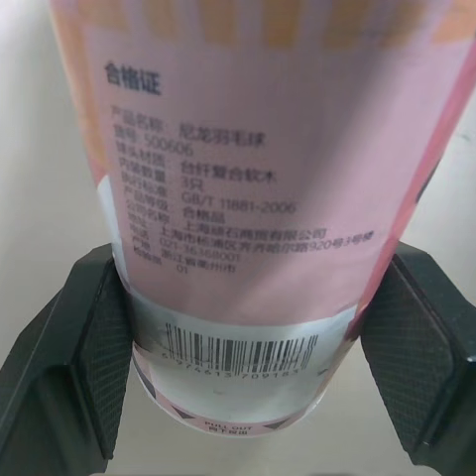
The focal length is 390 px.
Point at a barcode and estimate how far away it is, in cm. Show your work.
Pixel: (239, 357)
Opposite edges: (167, 346), (310, 357)
Size in the image = sqrt((310 - 167)^2 + (357 - 346)^2) = 143 px
Actual size: about 2.5 cm
Depth = focal length * actual size / size in the image = 390 * 2.5 / 143 = 6.8 cm
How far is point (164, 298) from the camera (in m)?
0.063
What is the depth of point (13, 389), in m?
0.056
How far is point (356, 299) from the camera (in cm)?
6.4
